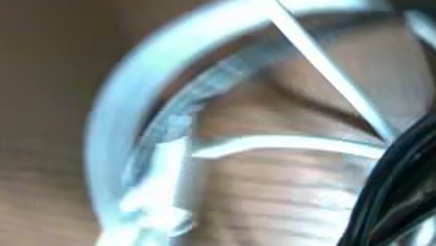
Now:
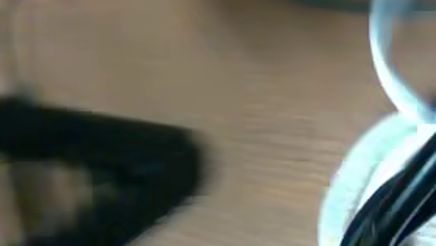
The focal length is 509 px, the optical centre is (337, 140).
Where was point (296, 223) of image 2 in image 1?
out of view
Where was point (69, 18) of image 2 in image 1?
out of view
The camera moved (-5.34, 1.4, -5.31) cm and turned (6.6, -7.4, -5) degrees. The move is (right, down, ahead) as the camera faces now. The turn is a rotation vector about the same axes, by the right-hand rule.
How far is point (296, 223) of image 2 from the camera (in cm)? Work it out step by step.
Match in image 1: out of view, so can't triangulate
Depth ≈ 22.9 cm
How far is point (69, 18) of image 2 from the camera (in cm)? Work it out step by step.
Match in image 1: out of view, so can't triangulate
Depth ≈ 30.4 cm
